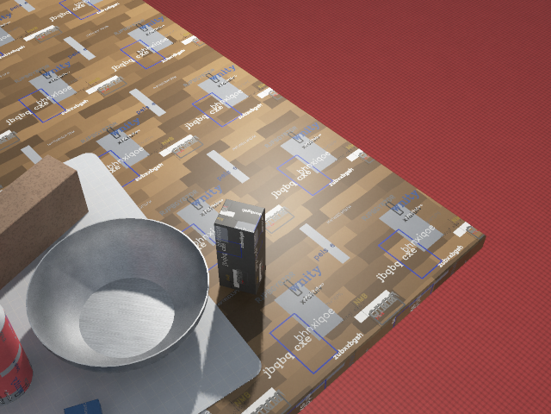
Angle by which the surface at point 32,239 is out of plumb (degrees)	0
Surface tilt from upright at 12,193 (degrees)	90
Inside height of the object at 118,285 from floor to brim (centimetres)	6.2
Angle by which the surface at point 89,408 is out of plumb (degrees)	90
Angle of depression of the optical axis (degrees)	48
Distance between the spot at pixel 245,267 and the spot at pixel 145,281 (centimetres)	13.4
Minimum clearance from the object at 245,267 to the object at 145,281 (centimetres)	1.7
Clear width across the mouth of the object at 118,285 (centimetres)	20.3
